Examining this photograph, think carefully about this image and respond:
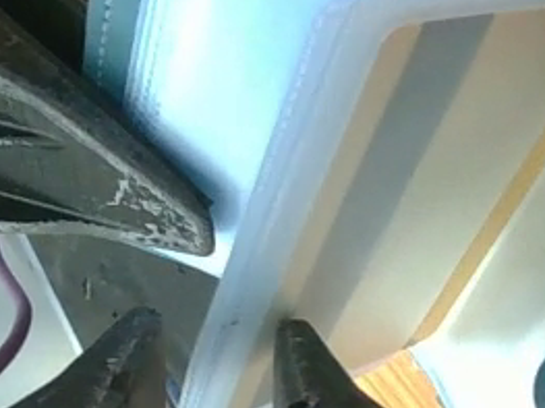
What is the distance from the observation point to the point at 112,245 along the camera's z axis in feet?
1.110

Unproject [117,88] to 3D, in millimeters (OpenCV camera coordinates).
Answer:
(-29, -21, 164)

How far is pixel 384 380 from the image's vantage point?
213mm

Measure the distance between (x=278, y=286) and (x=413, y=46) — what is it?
42 mm

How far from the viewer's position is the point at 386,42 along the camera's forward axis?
0.108 meters

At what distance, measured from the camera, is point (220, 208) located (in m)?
0.168

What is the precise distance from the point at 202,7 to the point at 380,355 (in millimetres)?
73

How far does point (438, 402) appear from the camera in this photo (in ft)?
0.650

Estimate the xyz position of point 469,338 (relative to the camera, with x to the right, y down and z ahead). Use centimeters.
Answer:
(4.1, 2.8, 18.6)

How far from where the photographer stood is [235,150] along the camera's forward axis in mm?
158

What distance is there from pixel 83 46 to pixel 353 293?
0.070 metres

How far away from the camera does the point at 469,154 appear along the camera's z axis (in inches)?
5.32

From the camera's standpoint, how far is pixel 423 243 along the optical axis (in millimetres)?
147

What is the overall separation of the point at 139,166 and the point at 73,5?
3.5cm

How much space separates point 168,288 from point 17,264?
160mm

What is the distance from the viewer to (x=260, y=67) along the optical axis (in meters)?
0.147

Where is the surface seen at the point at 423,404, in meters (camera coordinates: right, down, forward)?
(0.035, 0.046, 0.203)
